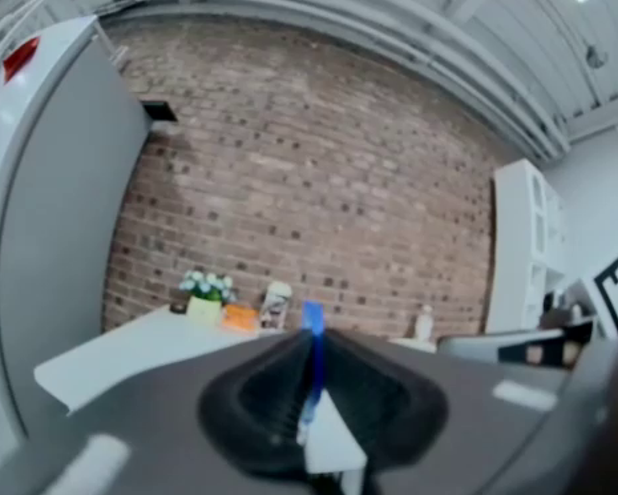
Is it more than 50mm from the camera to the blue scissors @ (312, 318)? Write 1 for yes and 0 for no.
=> 1
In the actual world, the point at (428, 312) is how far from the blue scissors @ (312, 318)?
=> Approx. 985mm
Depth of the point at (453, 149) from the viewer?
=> Approx. 1059mm
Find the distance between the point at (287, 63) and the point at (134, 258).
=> Approx. 1257mm
